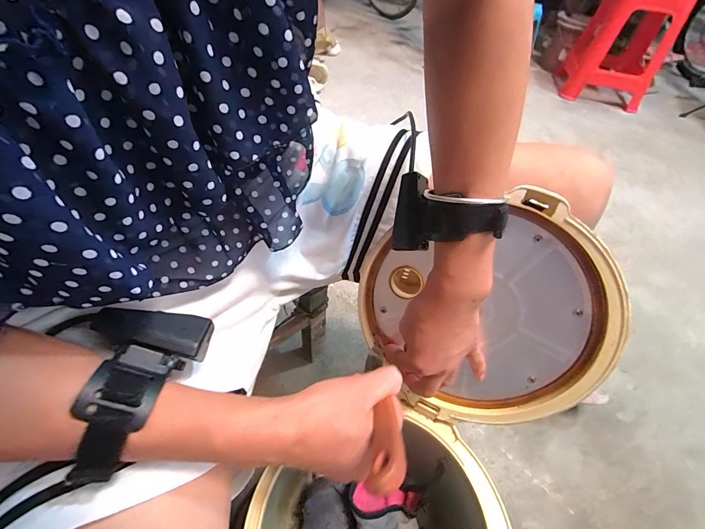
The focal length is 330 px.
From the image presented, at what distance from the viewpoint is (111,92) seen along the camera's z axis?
162 mm

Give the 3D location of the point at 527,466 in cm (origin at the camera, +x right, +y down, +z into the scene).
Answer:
(30.4, 35.0, 58.0)

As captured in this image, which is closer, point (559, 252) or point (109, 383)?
point (109, 383)

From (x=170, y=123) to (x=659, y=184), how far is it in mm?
1783

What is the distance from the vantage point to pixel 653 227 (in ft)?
3.717

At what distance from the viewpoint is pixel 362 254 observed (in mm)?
397

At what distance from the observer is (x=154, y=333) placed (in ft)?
0.732

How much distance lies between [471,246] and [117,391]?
247 millimetres

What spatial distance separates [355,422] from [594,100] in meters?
2.313

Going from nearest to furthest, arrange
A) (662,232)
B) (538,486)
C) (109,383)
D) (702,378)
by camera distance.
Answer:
(109,383) < (538,486) < (702,378) < (662,232)

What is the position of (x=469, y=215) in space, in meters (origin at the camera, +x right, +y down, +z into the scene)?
(0.086, -0.036, 0.247)

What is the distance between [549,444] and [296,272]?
57.7 cm

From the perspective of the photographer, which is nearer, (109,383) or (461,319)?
(109,383)

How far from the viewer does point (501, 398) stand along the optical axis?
37.6 cm

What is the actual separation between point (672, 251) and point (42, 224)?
4.736ft

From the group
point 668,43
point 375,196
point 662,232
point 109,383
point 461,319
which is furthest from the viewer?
point 668,43

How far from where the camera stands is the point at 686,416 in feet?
2.172

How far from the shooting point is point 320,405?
9.06 inches

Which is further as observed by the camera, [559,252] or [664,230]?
[664,230]

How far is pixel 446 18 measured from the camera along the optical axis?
0.656 feet

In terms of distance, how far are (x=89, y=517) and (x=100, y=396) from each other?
0.225 ft

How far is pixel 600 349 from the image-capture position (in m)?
0.321

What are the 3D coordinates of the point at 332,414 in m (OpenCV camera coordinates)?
(-0.014, 0.103, 0.230)
